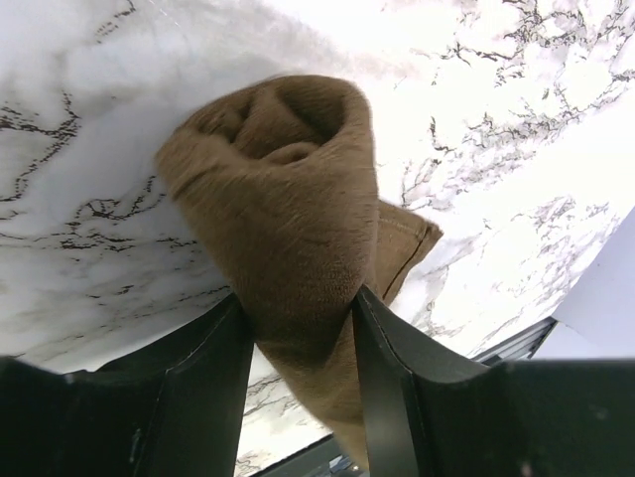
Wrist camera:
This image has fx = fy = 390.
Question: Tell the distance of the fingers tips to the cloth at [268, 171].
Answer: roughly 6.0 centimeters

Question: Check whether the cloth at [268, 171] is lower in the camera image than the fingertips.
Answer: no

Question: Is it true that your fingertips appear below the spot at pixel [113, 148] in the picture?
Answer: yes

